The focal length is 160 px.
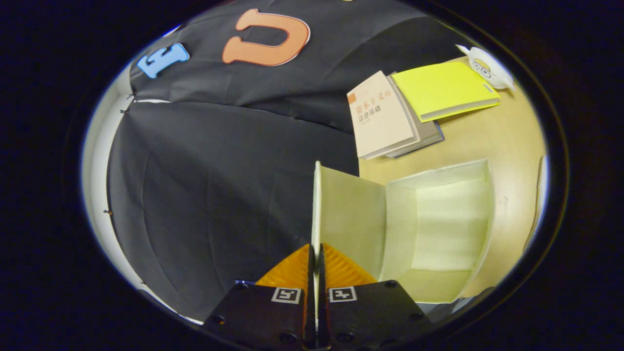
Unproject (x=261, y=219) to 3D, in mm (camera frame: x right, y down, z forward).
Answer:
(-287, 237, 763)

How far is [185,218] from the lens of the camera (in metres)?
0.573

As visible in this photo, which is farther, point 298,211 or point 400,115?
point 298,211

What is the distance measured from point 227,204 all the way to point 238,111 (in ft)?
1.747

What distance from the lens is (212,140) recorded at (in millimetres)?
614

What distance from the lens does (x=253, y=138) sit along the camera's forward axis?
0.686m

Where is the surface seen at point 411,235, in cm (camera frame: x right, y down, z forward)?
(22.7, 15.2, 30.1)

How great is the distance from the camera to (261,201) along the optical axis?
29.88 inches

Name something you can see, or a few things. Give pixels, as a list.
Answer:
- pale wooden table (507,136)
- storage box lid (346,214)

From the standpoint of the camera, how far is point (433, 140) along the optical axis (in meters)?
0.307

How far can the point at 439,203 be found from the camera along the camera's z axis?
0.287 m

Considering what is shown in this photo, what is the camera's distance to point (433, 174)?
221mm

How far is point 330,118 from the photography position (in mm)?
752

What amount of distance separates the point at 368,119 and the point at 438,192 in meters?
0.294

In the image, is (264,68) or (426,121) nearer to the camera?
(426,121)

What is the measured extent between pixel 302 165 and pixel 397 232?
61.7 centimetres

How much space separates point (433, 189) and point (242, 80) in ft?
2.622

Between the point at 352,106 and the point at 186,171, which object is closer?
the point at 352,106
